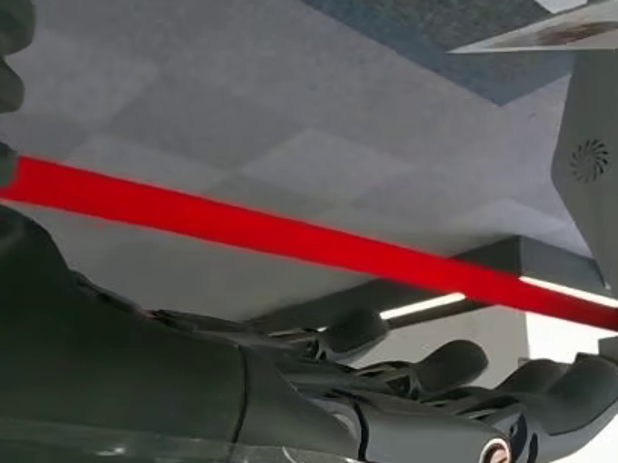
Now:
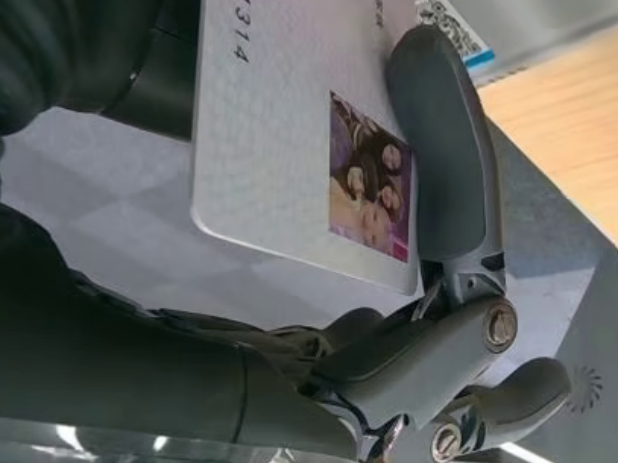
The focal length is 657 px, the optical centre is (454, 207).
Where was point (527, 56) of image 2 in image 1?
out of view
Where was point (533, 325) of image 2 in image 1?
[526, 156]
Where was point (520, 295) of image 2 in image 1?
[507, 123]
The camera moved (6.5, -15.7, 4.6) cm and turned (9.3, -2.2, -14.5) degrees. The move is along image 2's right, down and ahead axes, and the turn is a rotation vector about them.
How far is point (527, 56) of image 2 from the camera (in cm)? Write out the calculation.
In image 1: out of view, so can't triangulate
Estimated depth ≈ 16.7 cm
